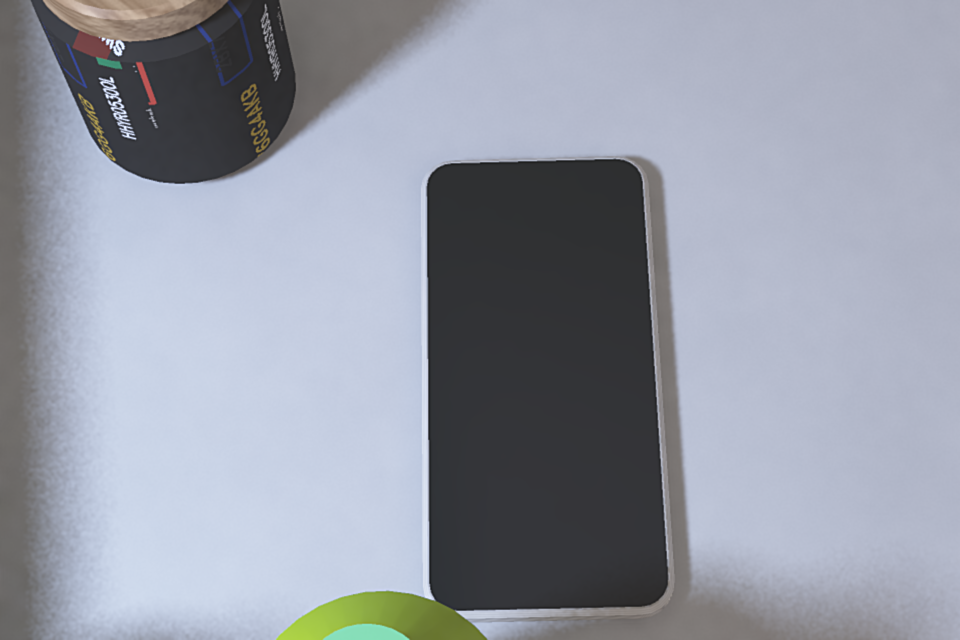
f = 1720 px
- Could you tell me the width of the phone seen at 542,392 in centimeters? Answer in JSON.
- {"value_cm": 7.6}
